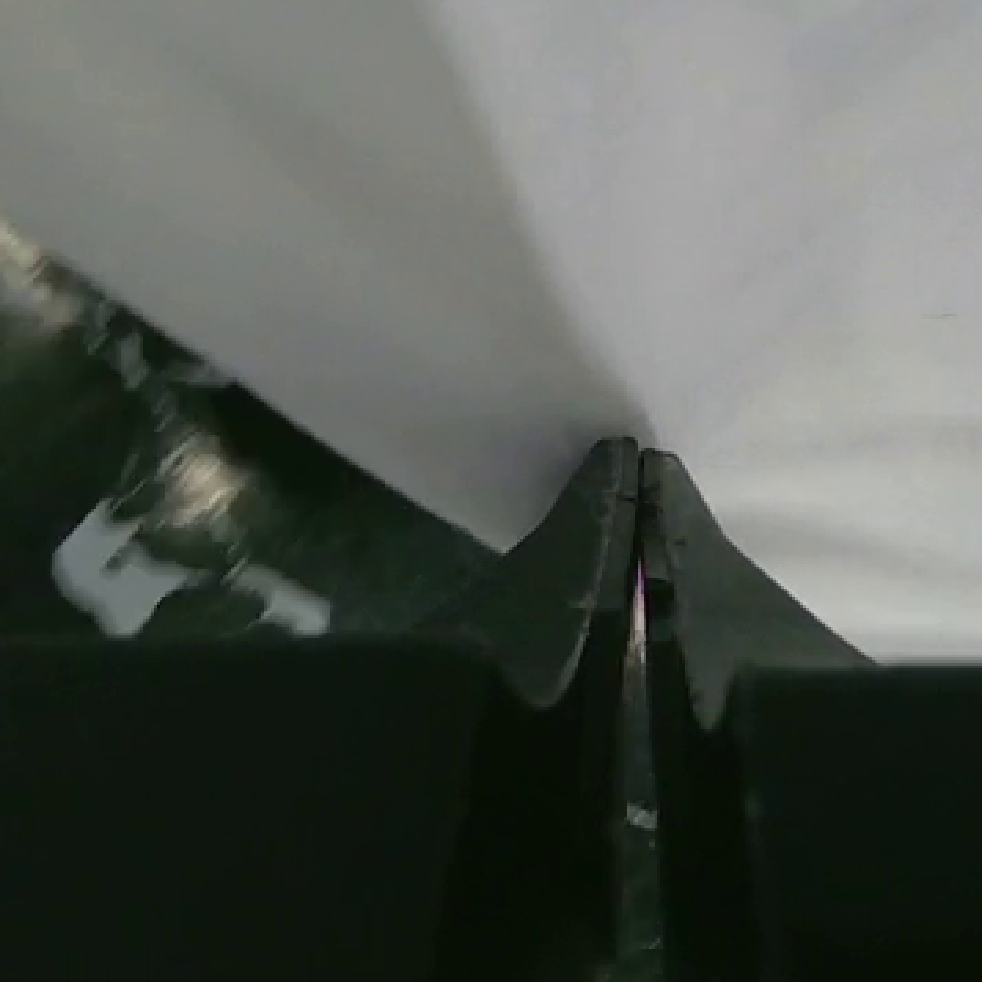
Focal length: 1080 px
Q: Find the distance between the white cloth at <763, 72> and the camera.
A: ~13.2cm.
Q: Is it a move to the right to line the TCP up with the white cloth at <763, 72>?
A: Yes.
